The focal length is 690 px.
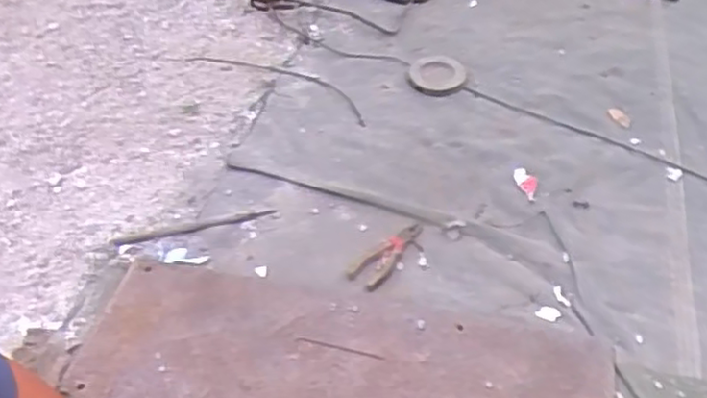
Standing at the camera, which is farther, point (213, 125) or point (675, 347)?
point (213, 125)

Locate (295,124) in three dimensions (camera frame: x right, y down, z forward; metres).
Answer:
(-0.121, -0.155, 1.442)

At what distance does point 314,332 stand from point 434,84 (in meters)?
0.69

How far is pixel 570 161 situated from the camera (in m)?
1.29

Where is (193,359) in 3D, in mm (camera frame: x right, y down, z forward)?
(-231, 231, 1003)

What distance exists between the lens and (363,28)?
173.7cm

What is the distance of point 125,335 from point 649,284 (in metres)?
0.81

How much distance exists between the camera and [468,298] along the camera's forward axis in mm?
1074

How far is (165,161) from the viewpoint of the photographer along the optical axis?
4.566 ft

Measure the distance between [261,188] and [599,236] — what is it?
1.967 feet

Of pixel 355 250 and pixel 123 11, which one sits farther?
pixel 123 11

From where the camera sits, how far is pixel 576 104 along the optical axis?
4.626 ft

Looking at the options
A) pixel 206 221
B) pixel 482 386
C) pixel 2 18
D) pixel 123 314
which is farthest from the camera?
pixel 2 18

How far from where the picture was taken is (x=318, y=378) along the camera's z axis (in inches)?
38.30

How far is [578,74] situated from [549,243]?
48.3 centimetres

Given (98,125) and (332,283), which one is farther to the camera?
(98,125)

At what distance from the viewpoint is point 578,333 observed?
102.0 cm

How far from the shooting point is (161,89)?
1.64m

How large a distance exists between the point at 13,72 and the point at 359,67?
818mm

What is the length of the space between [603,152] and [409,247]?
436 millimetres

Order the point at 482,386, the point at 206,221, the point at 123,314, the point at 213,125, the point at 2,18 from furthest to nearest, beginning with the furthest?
the point at 2,18
the point at 213,125
the point at 206,221
the point at 123,314
the point at 482,386

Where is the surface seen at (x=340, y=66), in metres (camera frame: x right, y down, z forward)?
(-0.030, -0.306, 1.608)

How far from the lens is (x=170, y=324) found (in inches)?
40.78
